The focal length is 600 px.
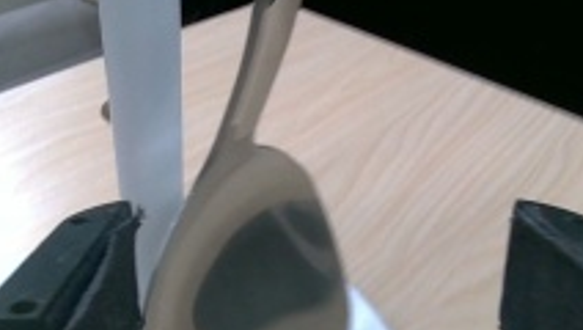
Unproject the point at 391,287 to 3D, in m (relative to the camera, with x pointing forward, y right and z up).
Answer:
(0.317, 0.053, -0.065)

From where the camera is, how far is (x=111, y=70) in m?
0.145

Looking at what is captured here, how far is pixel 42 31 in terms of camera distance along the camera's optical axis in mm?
1833

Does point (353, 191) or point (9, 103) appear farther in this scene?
point (9, 103)

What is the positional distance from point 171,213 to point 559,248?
0.381 ft

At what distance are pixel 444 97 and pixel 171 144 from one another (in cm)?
37.5

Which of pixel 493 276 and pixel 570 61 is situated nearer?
pixel 493 276

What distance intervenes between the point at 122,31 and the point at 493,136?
14.65 inches

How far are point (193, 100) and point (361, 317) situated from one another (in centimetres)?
23.8

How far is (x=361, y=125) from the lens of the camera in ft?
1.476

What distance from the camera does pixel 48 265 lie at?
0.078 m

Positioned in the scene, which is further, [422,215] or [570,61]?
[570,61]

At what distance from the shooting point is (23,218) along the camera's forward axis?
0.330 metres

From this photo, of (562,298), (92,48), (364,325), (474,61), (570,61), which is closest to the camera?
(562,298)

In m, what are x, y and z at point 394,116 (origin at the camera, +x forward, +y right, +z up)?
(0.465, 0.078, 0.036)

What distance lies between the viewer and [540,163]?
0.434 metres

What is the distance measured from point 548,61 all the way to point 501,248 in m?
0.760

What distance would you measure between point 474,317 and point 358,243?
2.93 inches

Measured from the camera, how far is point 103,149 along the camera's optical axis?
390mm

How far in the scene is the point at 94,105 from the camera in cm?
43.3

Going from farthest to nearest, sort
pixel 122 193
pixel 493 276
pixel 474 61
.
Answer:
pixel 474 61, pixel 493 276, pixel 122 193

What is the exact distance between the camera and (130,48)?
0.462 feet

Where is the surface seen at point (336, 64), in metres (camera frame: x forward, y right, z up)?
(0.528, 0.039, 0.086)
